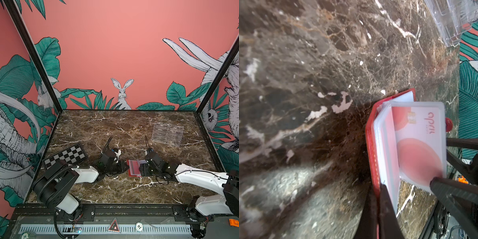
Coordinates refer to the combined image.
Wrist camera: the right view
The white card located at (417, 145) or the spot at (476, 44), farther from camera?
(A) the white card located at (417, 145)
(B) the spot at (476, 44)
(B)
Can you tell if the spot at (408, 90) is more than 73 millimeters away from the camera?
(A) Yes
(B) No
(A)
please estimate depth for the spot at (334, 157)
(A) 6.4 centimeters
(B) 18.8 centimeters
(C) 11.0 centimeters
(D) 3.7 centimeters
(C)
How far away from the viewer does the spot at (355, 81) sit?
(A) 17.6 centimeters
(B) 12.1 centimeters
(B)
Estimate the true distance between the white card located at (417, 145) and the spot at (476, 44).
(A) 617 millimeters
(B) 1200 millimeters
(A)
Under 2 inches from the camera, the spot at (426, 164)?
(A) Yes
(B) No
(B)
